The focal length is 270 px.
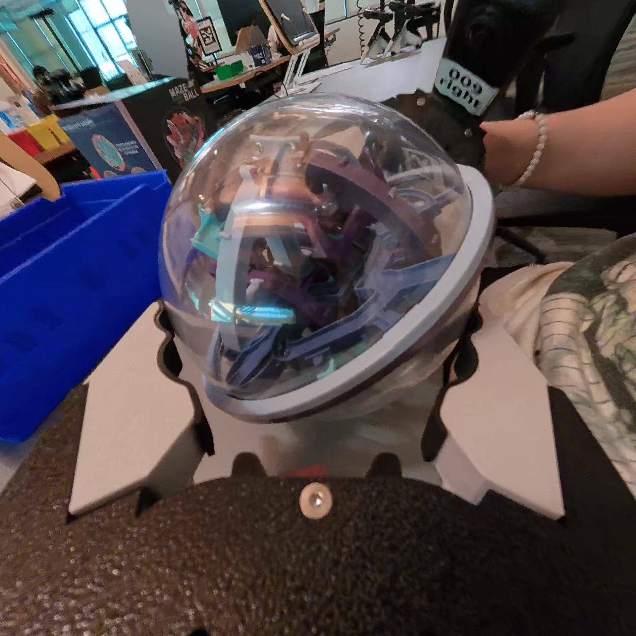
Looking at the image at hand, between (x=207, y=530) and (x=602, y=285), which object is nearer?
(x=207, y=530)

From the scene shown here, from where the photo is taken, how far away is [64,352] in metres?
0.240

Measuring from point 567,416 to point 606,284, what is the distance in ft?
0.607

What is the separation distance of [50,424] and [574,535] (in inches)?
13.28

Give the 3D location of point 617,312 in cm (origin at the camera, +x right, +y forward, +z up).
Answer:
(18.7, 16.6, 0.3)

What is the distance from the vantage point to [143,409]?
0.071m

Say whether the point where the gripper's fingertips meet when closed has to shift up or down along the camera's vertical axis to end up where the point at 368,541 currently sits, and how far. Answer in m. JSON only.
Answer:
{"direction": "down", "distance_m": 0.052}

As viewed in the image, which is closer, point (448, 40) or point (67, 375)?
point (448, 40)

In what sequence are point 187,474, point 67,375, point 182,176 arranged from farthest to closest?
point 67,375, point 182,176, point 187,474

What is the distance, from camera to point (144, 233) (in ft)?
0.952

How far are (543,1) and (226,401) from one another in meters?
0.208

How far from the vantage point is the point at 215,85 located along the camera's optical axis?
262.1cm

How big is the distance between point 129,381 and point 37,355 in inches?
8.95

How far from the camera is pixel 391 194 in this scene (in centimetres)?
9.2

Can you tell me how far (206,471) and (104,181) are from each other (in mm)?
381

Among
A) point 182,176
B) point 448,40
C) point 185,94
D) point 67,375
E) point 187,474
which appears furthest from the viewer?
point 185,94

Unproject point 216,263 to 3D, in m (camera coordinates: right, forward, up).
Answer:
(-0.036, 0.095, 0.019)

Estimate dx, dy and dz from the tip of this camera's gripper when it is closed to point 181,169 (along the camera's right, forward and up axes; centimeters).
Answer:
(-24.0, 31.6, 24.7)

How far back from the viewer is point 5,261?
334 mm

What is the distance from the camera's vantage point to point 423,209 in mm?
91

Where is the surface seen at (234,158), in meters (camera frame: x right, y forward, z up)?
(-0.031, 0.099, 0.059)

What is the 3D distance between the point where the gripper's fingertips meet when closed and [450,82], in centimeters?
16.5

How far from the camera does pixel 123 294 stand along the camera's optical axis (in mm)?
280

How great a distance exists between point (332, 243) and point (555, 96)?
46.63 inches

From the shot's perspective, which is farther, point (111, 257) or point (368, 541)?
point (111, 257)

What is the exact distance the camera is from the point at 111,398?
7.4 centimetres

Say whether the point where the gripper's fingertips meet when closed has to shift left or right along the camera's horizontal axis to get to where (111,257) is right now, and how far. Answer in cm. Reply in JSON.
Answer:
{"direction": "left", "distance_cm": 20.3}
